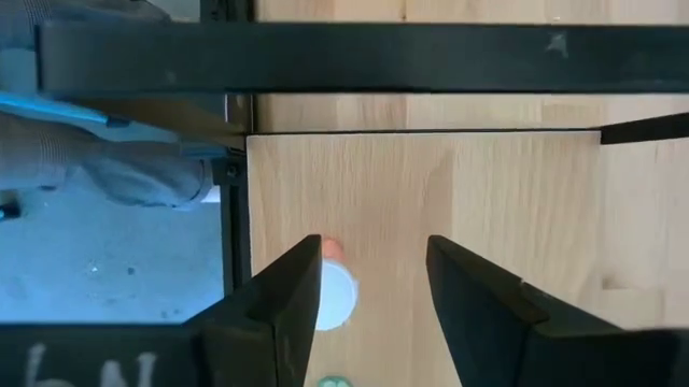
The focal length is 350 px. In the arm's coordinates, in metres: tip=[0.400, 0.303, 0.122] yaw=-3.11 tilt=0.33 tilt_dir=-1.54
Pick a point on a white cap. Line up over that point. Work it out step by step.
White cap: at (338, 283)
Where the gripper would land: (364, 222)
Offset right in the image ≈ -0.012 m
Offset up in the image ≈ -0.015 m
Image right, in the arm's axes = (cos(yaw), sin(yaw)) = (cos(-3.11), sin(-3.11)) = (-1.000, -0.032)
Image up, in the arm's axes = (-sin(yaw), cos(yaw)) = (0.032, -1.000)
Move = offset right * image right + offset up * image up = -0.012 * (-1.000, -0.032) + (-0.015) * (0.032, -1.000) = (0.012, 0.015) m
Target = tip + move = (0.400, 0.303) + (0.012, 0.015) = (0.412, 0.318) m
Length of the move = sqrt(0.012^2 + 0.015^2) = 0.019 m
Lined up to begin with (within 0.02 m)? 0.019 < 0.02, so yes
